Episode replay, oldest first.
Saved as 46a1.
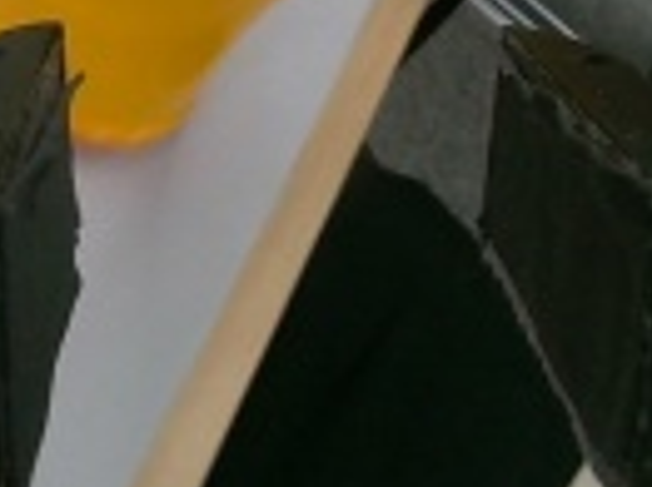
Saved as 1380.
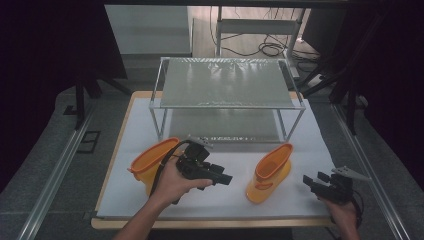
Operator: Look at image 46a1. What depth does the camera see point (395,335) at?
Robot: Somewhere near 41.3 centimetres.
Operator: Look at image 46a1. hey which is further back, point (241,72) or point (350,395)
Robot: Point (350,395) is the farther one.
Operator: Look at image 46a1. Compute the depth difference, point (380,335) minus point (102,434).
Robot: Point (380,335) is 14.5 centimetres farther back.
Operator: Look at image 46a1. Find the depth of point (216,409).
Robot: 29.1 centimetres or so.
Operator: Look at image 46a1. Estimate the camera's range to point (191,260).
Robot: 29.0 centimetres, roughly.
